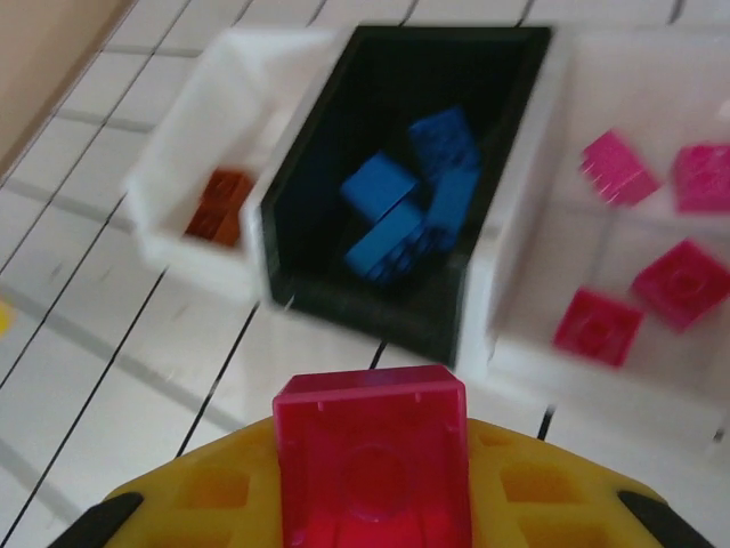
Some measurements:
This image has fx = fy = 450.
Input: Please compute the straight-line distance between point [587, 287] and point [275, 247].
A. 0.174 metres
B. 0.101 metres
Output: A
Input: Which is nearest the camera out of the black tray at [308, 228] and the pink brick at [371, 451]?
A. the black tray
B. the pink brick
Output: B
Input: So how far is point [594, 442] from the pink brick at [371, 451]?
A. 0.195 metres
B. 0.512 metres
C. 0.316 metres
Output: A
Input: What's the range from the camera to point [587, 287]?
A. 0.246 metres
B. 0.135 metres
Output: A
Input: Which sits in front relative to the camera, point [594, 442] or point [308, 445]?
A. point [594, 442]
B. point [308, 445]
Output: B
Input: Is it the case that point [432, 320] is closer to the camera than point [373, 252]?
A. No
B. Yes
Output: B
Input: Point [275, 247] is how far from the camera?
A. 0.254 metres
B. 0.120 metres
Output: A
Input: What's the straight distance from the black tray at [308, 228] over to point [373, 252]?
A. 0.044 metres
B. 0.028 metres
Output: A
